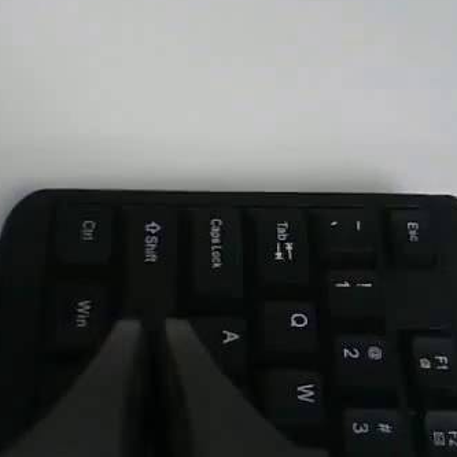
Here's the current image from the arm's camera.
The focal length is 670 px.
Operator: Is the gripper more to the left than the keyboard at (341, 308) is? Write 1 for yes and 0 for no.
Robot: 1
Operator: Report the distance the keyboard lies ahead of the fingertips along the gripper's heading. Roughly is fine.
Robot: About 6 cm
